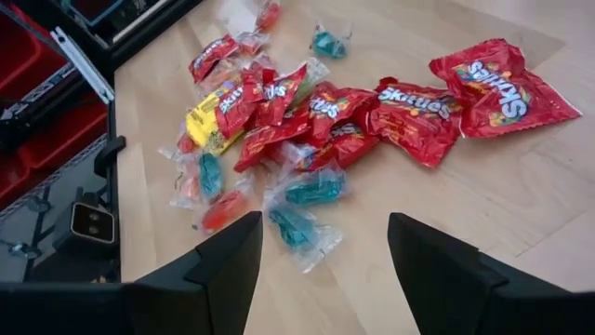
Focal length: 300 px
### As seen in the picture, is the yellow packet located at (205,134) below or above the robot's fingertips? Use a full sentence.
The yellow packet located at (205,134) appears above the robot's fingertips in the picture.

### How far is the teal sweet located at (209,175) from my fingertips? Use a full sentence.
Right now, the teal sweet located at (209,175) is 21.2 centimeters from the gripper tips.

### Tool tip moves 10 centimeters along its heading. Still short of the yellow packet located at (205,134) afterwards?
yep

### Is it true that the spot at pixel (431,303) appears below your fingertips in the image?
Yep.

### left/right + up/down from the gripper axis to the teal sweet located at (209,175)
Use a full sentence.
The alignment correction needed for the teal sweet located at (209,175) in the tool frame is 9.9 centimeters left and 5.3 centimeters down.

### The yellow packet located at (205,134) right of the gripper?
nope

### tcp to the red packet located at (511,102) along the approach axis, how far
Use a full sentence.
Projected onto the approach axis, the distance from the fingertips to the red packet located at (511,102) comes to 10.9 centimeters.

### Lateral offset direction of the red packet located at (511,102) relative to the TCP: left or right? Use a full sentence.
In this image, the red packet located at (511,102) sits on the gripper's right.

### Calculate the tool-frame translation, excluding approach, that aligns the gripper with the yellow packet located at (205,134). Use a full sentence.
To line the gripper up with the yellow packet located at (205,134) in its own frame, it should move 11.4 centimeters left and 2.4 centimeters down.

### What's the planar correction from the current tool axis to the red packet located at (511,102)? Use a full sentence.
The sideways and vertical offset from the gripper's axis to the red packet located at (511,102) is 13.3 centimeters right and 2.8 centimeters up.

